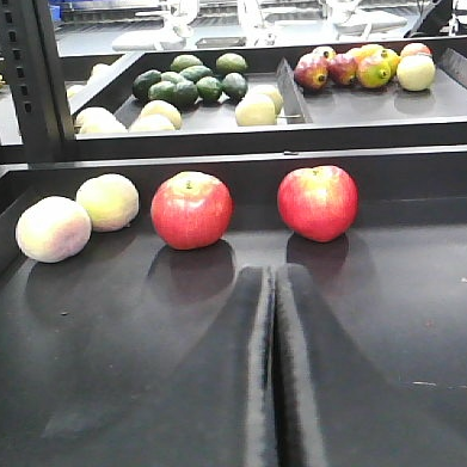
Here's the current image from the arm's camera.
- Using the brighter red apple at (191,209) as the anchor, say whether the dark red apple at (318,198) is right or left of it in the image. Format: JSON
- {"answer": "right"}
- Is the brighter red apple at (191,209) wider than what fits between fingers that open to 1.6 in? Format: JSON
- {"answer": true}
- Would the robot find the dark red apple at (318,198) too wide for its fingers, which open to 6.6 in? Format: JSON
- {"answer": false}
